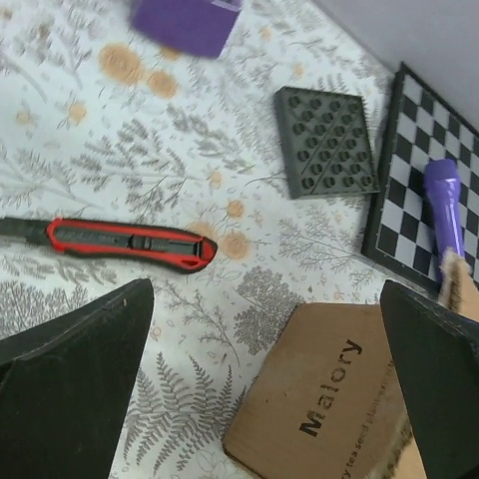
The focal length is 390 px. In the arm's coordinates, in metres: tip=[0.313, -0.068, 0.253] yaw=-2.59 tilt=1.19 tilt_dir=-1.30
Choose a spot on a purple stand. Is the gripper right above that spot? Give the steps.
Purple stand: pixel (195, 27)
Where the gripper would land: (114, 311)
Gap right in the picture ≈ 0.037 m
Gap up in the picture ≈ 0.267 m
Picture right, in the arm's axes = (cos(yaw), sin(yaw)) = (cos(-2.59), sin(-2.59)) = (-0.852, -0.524)
Picture up, in the arm's axes = (-sin(yaw), cos(yaw)) = (0.524, -0.852)
Move = gap right × picture right + gap up × picture up = 0.037 × (-0.852, -0.524) + 0.267 × (0.524, -0.852) = (0.108, -0.247) m
New position = tip + move = (0.313, -0.068) + (0.108, -0.247) = (0.421, -0.315) m
Length of the move = √(0.108² + (-0.247)²) = 0.270 m
Lined up (within 0.02 m)? 0.270 ≥ 0.02, so no
